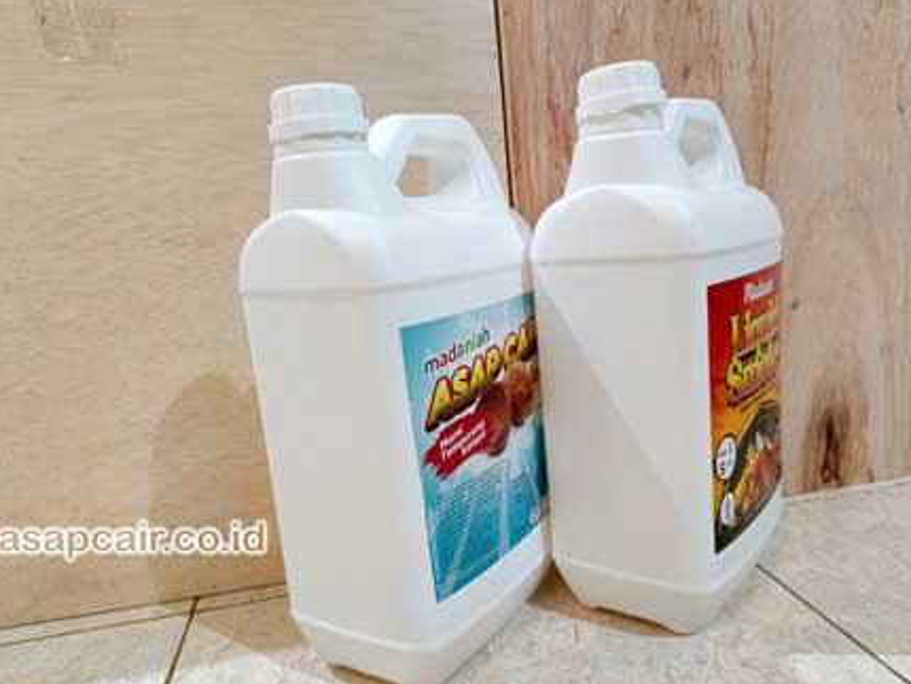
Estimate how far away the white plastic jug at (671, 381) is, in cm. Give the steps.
Edge pixels: (657, 66), (657, 625)
Real span ~ 36.0 cm
Span in pixels = 625 - 66 = 559 px
Focal length ~ 680 px
Depth = focal length * real span / span in pixels = 680 * 36.0 / 559 = 43.8 cm
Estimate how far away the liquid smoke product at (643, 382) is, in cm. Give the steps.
Edge pixels: (650, 60), (650, 623)
Real span ~ 36.2 cm
Span in pixels = 623 - 60 = 563 px
Depth = focal length * real span / span in pixels = 680 * 36.2 / 563 = 43.7 cm
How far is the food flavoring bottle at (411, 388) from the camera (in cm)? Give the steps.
Edge pixels: (356, 92), (400, 683)
Real span ~ 35.8 cm
Span in pixels = sqrt((400 - 356)**2 + (683 - 92)**2) = 593 px
Depth = focal length * real span / span in pixels = 680 * 35.8 / 593 = 41.1 cm
